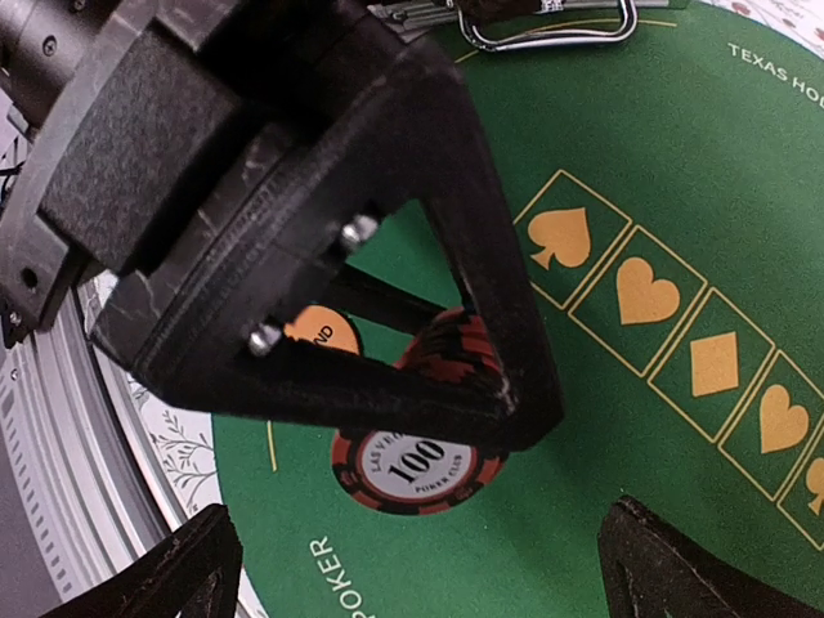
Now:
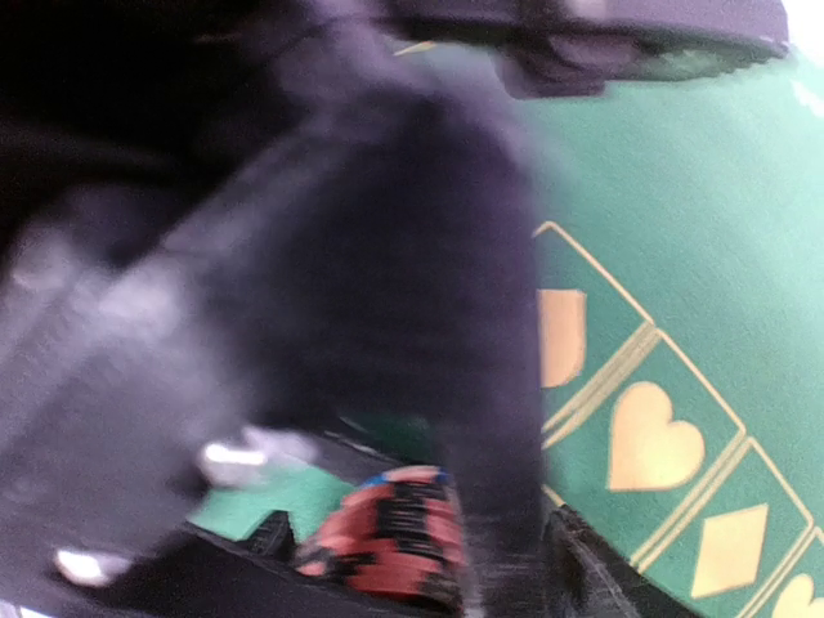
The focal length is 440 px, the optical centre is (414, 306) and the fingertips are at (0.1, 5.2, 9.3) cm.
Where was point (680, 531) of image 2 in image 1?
[674, 349]
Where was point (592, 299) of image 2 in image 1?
[591, 212]
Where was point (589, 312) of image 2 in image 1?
[591, 220]
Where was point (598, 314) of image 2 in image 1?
[597, 221]
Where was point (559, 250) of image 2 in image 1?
[568, 186]
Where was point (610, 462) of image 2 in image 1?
[619, 307]
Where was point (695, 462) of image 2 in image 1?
[675, 304]
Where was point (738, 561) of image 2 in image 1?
[722, 371]
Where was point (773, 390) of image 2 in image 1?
[724, 257]
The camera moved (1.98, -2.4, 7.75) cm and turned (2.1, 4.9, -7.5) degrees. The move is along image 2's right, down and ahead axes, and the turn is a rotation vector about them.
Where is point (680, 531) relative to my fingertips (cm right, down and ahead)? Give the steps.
Match in image 1: (674, 349)
Lens distortion: too large to triangulate
Depth ≈ 9.5 cm
Right of the camera ≈ 7.4 cm
Down from the camera ≈ 6.2 cm
Offset = (right, down, depth) − fingertips = (7.4, 6.2, 9.5) − (0.1, 5.2, 9.3) = (7.3, 1.0, 0.2) cm
Between the fingers? no
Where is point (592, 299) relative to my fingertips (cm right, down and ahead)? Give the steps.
Match in image 1: (591, 212)
Lens distortion: too large to triangulate
Depth ≈ 11.8 cm
Right of the camera ≈ 5.1 cm
Down from the camera ≈ -0.2 cm
Offset = (right, down, depth) − fingertips = (5.1, -0.2, 11.8) − (0.1, 5.2, 9.3) = (5.0, -5.4, 2.5) cm
Between the fingers? no
